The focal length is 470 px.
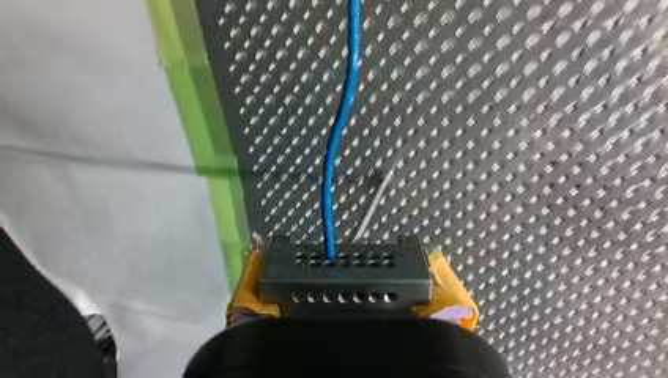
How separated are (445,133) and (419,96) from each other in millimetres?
37

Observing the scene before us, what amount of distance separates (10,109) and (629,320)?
0.692 metres

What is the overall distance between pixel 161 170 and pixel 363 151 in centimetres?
23.4

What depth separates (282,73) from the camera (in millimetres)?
416

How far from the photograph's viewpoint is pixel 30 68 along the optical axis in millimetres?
512

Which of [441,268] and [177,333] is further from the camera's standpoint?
[177,333]

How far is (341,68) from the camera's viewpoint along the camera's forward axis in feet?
1.305

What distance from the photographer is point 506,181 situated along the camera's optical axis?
402mm

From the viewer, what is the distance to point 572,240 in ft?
1.342

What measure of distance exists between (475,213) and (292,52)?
0.213 meters

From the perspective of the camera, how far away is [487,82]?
1.208 ft

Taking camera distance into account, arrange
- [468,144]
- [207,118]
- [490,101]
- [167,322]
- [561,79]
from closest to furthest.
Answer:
[561,79], [490,101], [468,144], [207,118], [167,322]

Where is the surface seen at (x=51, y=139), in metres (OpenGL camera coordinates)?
(-0.333, 0.073, -0.556)

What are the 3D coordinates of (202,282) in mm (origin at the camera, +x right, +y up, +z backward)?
(-167, -101, -595)

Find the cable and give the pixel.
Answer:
[339,134]

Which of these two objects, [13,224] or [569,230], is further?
[13,224]

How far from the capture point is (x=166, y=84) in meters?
0.461

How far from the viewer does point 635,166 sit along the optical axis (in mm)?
364
